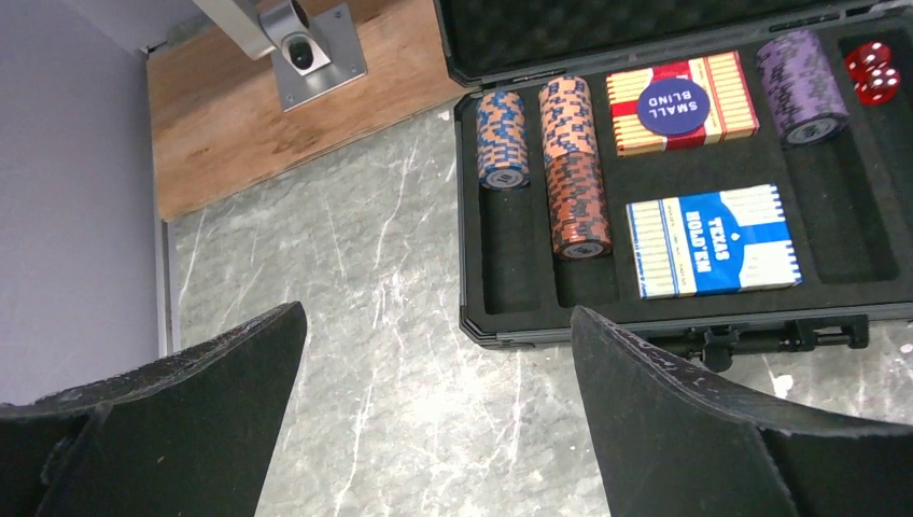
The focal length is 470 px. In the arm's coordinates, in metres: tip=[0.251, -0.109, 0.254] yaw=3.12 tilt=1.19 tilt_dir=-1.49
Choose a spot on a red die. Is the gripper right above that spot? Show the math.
Red die: at (880, 86)
Spot straight below the gripper: (519, 368)
Gap right in the image ≈ 0.252 m
Gap up in the image ≈ 0.178 m
Image right, in the arm's axes = (cos(yaw), sin(yaw)) = (cos(3.12), sin(3.12)) = (-1.000, 0.022)
Image up, in the arm's axes = (-sin(yaw), cos(yaw)) = (-0.022, -1.000)
Move = gap right · image right + gap up · image up = 0.252 · (-1.000, 0.022) + 0.178 · (-0.022, -1.000) = (-0.256, -0.172) m
Goal = tip + move = (0.251, -0.109) + (-0.256, -0.172) = (-0.005, -0.281) m
Distance to move = √((-0.256)² + (-0.172)²) = 0.308 m
Lined up (within 0.02 m)? 0.308 ≥ 0.02, so no
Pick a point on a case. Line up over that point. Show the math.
Case: at (518, 43)
Spot straight below the gripper: (519, 368)
Gap right in the image ≈ 0.012 m
Gap up in the image ≈ 0.256 m
Image right, in the arm's axes = (cos(yaw), sin(yaw)) = (cos(3.12), sin(3.12)) = (-1.000, 0.022)
Image up, in the arm's axes = (-sin(yaw), cos(yaw)) = (-0.022, -1.000)
Move = gap right · image right + gap up · image up = 0.012 · (-1.000, 0.022) + 0.256 · (-0.022, -1.000) = (-0.018, -0.256) m
Goal = tip + move = (0.251, -0.109) + (-0.018, -0.256) = (0.233, -0.365) m
Distance to move = √((-0.018)² + (-0.256)²) = 0.257 m
Lined up already (within 0.02 m)? 0.257 ≥ 0.02, so no
